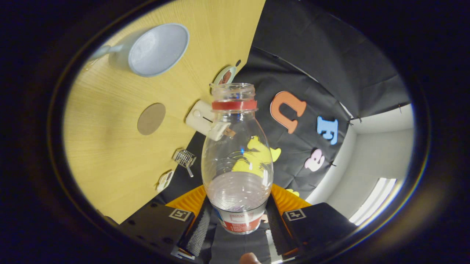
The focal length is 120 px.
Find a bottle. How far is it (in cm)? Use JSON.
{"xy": [237, 157], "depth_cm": 8.2}
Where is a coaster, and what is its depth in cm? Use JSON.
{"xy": [151, 118], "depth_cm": 26.3}
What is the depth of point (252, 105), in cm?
8.5
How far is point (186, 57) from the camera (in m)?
0.23
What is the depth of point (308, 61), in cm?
68.5
